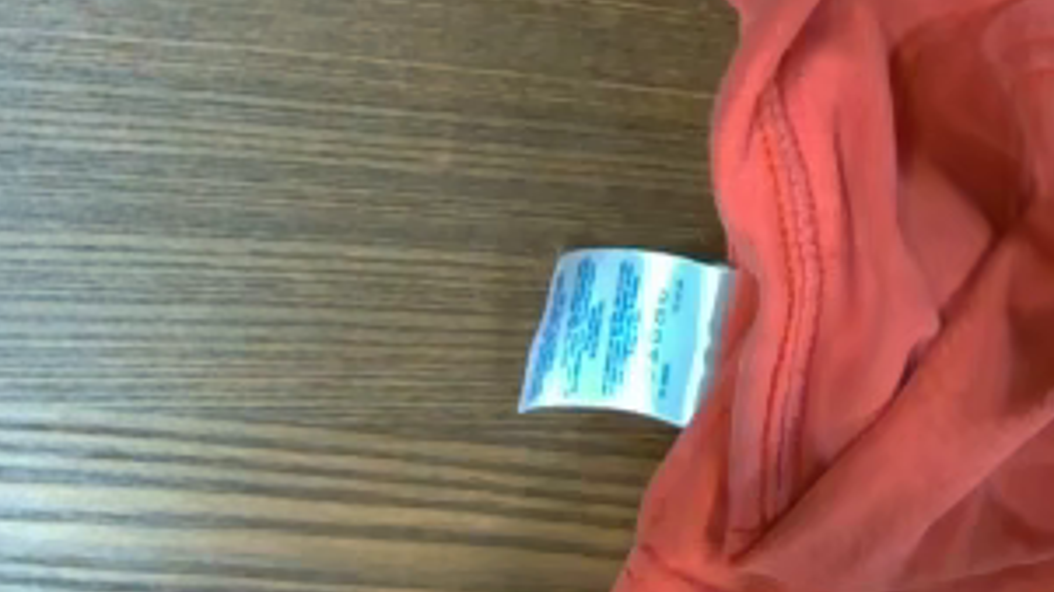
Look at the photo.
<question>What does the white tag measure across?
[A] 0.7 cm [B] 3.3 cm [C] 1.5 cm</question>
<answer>B</answer>
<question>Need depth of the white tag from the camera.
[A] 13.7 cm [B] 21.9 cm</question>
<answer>B</answer>
